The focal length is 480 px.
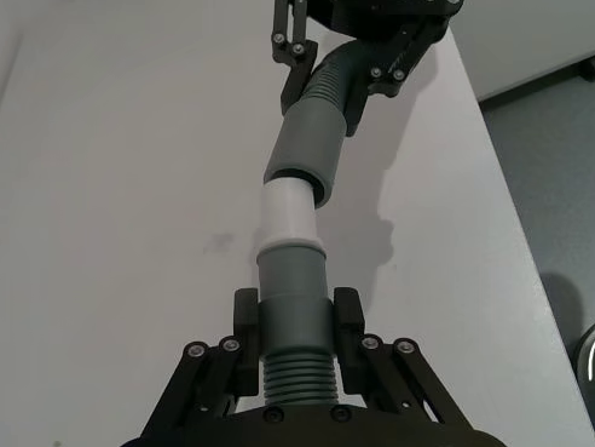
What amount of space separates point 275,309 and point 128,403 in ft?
0.617

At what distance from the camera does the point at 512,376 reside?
264 mm

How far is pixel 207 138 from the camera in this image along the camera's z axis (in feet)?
1.421

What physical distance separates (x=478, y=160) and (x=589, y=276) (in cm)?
84.6

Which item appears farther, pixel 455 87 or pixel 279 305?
pixel 455 87

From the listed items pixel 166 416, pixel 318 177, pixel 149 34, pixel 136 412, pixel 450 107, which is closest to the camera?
pixel 166 416

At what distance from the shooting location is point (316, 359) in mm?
143

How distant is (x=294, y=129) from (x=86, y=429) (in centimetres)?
22.4

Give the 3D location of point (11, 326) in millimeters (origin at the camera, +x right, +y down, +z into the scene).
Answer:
(-211, 76, 339)

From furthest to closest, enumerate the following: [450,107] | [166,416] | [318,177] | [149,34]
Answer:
1. [149,34]
2. [450,107]
3. [318,177]
4. [166,416]

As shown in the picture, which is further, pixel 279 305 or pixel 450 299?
pixel 450 299

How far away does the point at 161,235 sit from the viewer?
0.371m

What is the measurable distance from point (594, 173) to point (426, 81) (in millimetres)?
985

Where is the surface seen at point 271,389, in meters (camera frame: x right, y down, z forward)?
(-0.008, 0.050, 0.141)

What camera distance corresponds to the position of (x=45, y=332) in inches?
13.03

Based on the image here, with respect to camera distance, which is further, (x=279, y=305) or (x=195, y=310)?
(x=195, y=310)

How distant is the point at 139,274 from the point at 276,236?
0.711 feet

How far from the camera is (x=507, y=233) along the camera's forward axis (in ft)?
1.040

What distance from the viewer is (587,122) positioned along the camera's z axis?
1.295 metres

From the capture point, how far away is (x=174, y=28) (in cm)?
57.0

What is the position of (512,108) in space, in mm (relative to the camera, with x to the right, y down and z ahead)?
(611, -326, 1382)

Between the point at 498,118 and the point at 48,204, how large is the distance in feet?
4.151

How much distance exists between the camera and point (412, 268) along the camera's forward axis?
31.4cm
